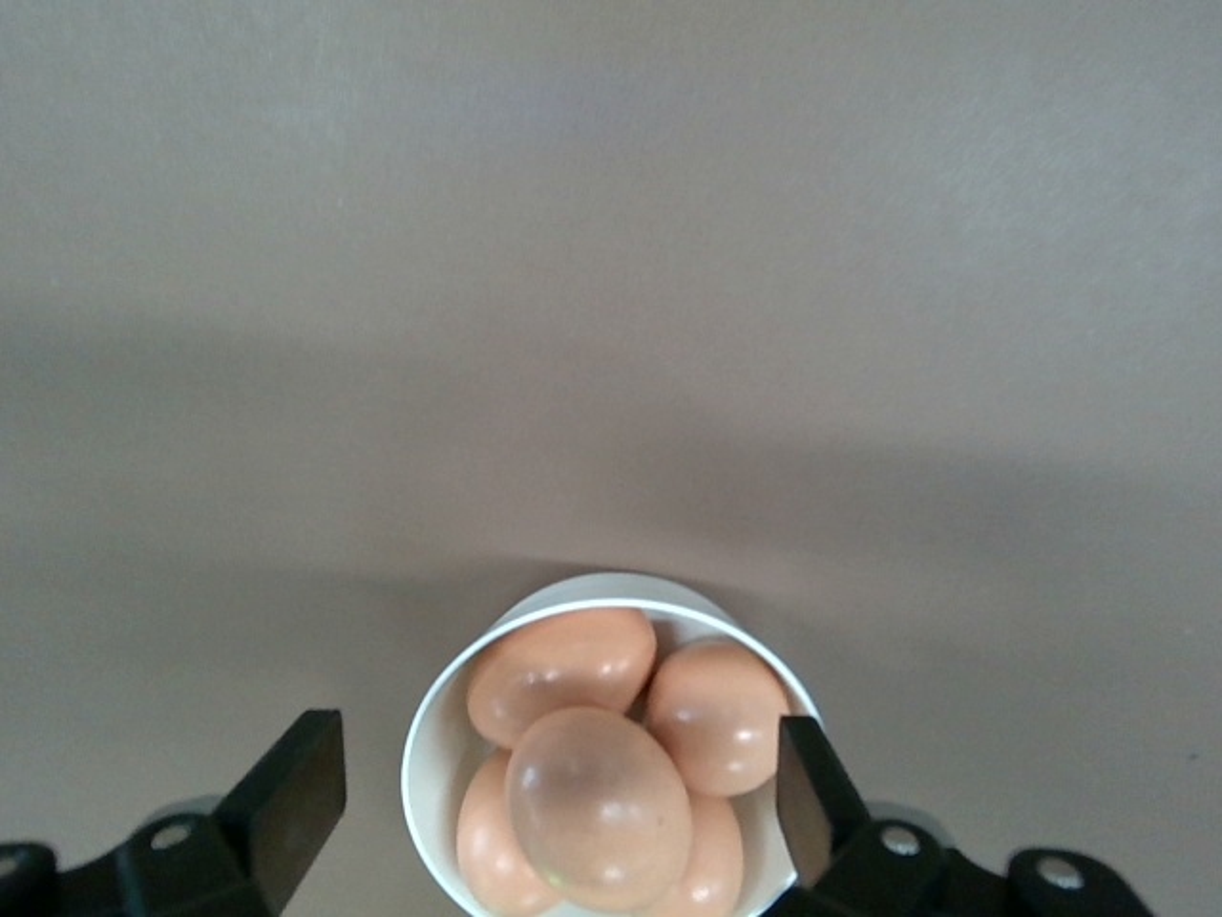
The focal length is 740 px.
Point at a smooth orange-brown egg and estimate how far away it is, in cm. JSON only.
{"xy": [587, 658], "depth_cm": 20.8}
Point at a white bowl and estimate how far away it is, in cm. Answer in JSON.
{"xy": [443, 753], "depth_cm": 22.2}
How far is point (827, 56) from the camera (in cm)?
20.0
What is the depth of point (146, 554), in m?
0.235
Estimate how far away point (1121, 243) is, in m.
0.213
